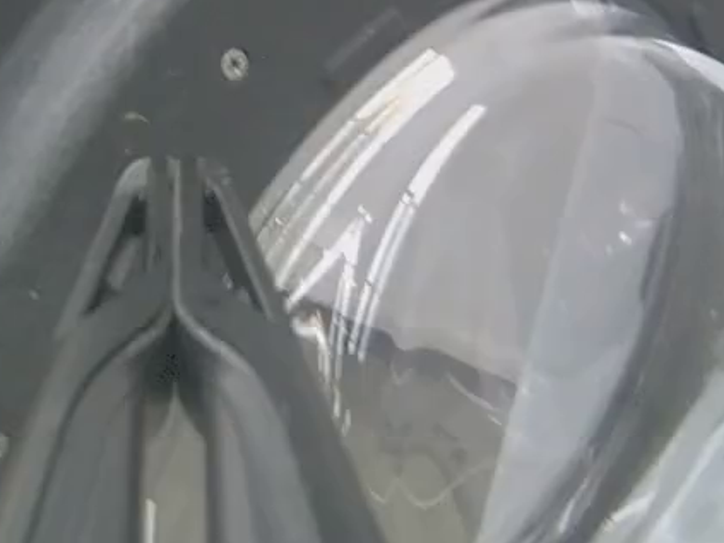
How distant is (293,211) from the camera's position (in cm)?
20.0

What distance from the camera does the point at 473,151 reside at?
0.233 m

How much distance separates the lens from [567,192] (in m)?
0.267

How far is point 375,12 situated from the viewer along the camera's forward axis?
0.201 m

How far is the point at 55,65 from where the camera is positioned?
15.4cm

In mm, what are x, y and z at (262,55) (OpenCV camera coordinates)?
(-22, -47, 182)

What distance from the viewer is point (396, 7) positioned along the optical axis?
8.11 inches

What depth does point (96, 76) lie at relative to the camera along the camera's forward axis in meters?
0.155

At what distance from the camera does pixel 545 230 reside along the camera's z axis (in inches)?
10.43

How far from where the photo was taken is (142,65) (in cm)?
16.0
